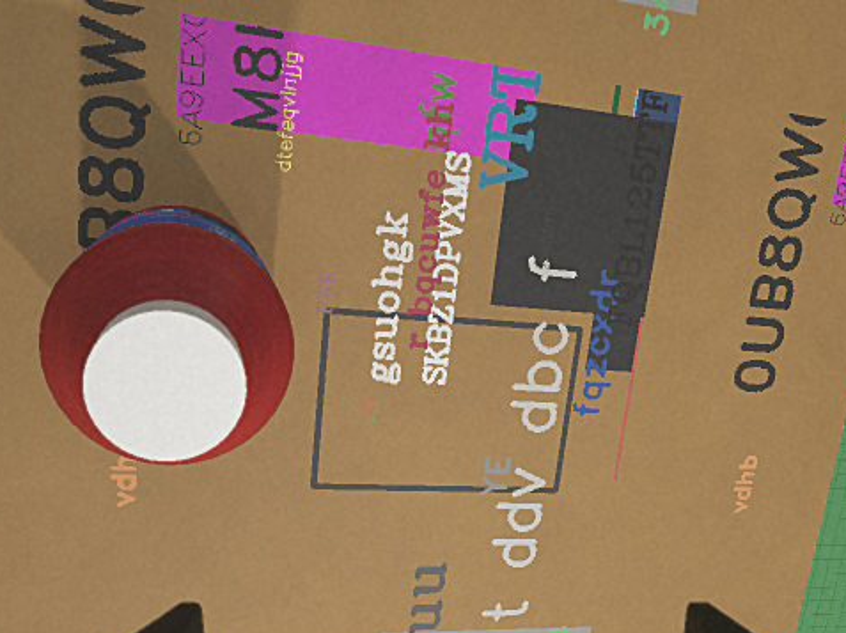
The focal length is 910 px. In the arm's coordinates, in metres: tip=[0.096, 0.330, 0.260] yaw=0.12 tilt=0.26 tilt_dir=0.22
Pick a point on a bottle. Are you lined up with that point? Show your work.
Bottle: pixel (167, 339)
Going straight down, the gripper lands at: (300, 344)
Gap right in the image ≈ -0.035 m
Gap up in the image ≈ 0.026 m
Image right, in the arm's axes = (cos(yaw), sin(yaw)) = (cos(0.12), sin(0.12)) = (0.993, 0.120)
Image up, in the arm's axes = (-sin(yaw), cos(yaw)) = (-0.120, 0.993)
Move = gap right × image right + gap up × image up = -0.035 × (0.993, 0.120) + 0.026 × (-0.120, 0.993) = (-0.038, 0.022) m
Goal = tip + move = (0.096, 0.330) + (-0.038, 0.022) = (0.058, 0.352) m
Distance to move = √((-0.038)² + 0.022²) = 0.044 m
Lined up (within 0.02 m)? 0.044 ≥ 0.02, so no
